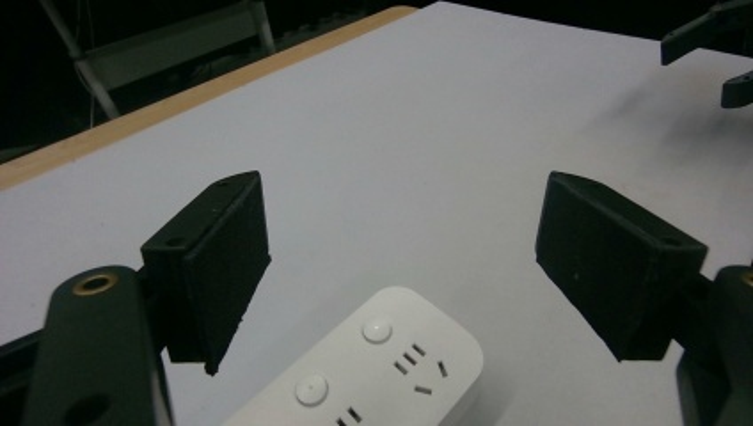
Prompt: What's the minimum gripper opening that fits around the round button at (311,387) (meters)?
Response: My estimate is 0.015m.

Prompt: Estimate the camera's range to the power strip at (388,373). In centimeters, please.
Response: Roughly 18.1cm from the viewpoint.

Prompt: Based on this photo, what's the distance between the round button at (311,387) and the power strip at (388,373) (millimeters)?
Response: They're about 36mm apart.

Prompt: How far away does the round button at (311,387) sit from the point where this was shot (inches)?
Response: About 6.9in from the camera.

